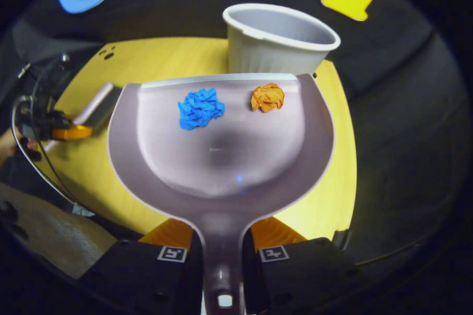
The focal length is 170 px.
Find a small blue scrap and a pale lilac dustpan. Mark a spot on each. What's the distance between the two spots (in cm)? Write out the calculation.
Small blue scrap: at (201, 107), depth ≈ 16.8 cm
Pale lilac dustpan: at (219, 174), depth ≈ 15.7 cm
Gap across the image ≈ 7.7 cm
Depth gap = 16.8 - 15.7 = 1.1 cm
Distance = √(gap across the image² + depth gap²) = √(7.7² + 1.1²) = 7.8 cm
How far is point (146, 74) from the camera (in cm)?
36.4
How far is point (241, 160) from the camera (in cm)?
16.1
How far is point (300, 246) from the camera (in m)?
0.063
